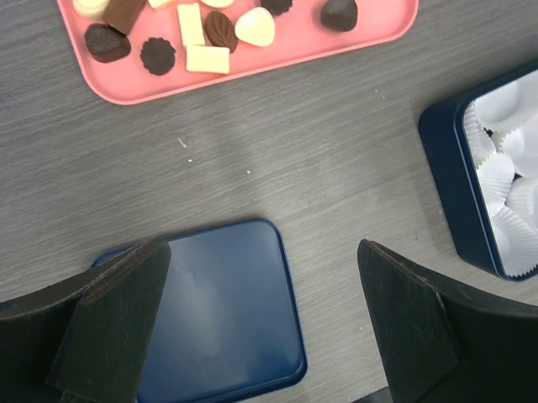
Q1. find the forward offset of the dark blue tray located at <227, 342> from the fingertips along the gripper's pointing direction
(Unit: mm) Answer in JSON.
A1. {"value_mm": 26}

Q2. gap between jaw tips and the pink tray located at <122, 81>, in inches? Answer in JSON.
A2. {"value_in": 8.9}

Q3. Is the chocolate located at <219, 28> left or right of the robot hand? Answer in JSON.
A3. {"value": "left"}

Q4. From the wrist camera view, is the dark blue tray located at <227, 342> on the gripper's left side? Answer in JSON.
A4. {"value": true}

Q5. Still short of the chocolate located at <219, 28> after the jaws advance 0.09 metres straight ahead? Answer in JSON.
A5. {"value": true}

